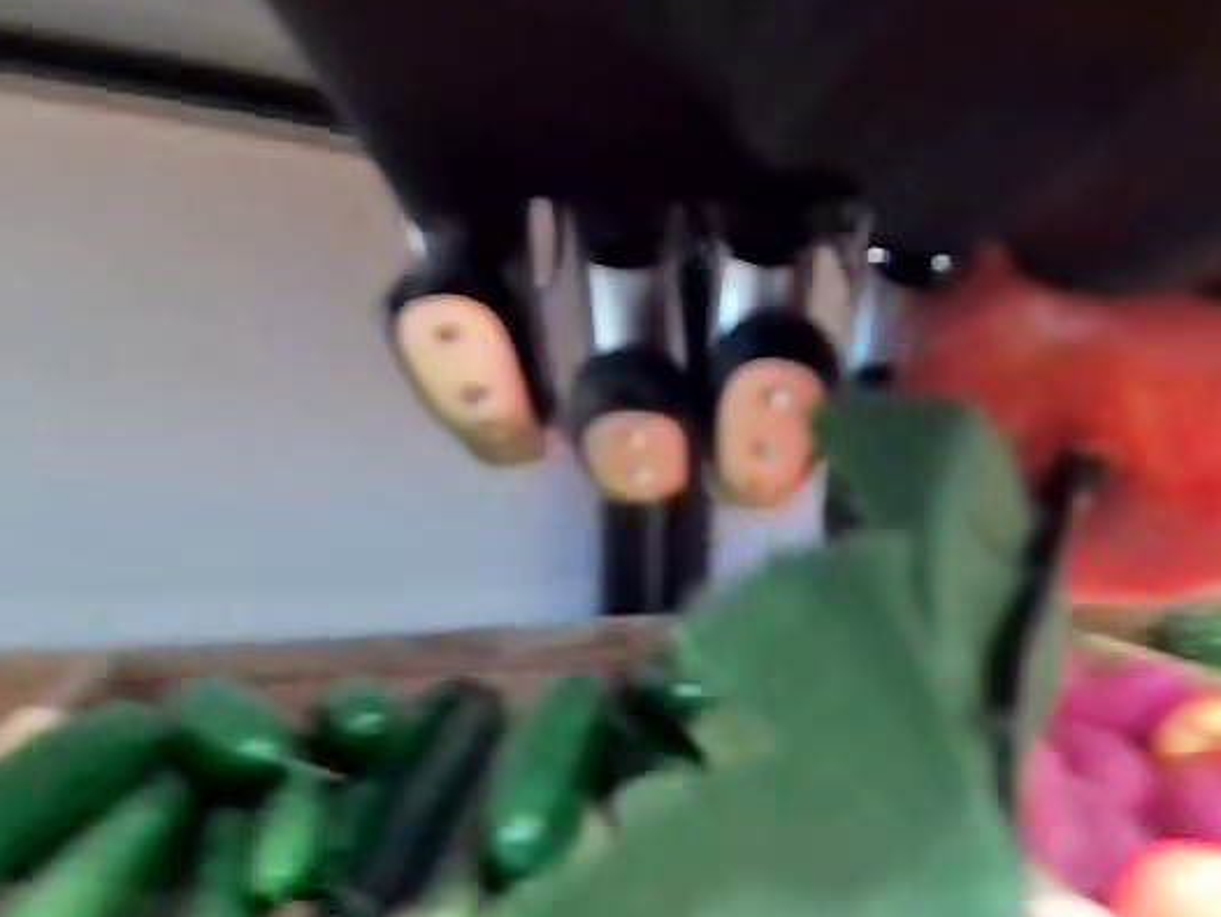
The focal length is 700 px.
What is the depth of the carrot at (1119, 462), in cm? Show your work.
Physical size ≈ 3.7 cm
Edges: (1093, 601), (1151, 297)
Size in pixels = √((1151 - 1093)² + (601 - 297)²) = 309 px
Depth = focal length · physical size / size in pixels = 700 · 3.7 / 309 = 8.4 cm
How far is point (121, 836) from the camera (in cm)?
7.7
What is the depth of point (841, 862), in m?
0.065
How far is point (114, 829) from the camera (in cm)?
7.7
